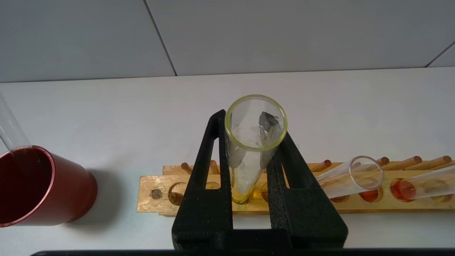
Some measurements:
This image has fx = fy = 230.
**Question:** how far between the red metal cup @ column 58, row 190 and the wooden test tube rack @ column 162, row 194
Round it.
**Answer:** Around 12 cm.

